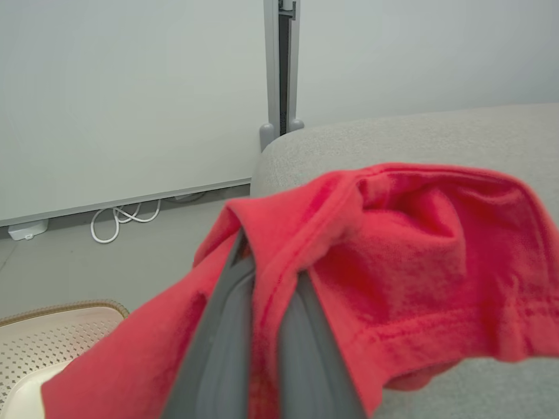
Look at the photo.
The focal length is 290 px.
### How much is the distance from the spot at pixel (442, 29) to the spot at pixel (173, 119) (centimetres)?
67.2 cm.

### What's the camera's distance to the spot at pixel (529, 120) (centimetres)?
46.0 cm.

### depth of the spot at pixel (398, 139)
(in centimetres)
41.7 cm.

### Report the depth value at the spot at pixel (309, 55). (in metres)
0.656 m.

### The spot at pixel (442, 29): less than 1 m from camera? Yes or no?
Yes.

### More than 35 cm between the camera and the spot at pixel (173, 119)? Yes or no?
Yes.

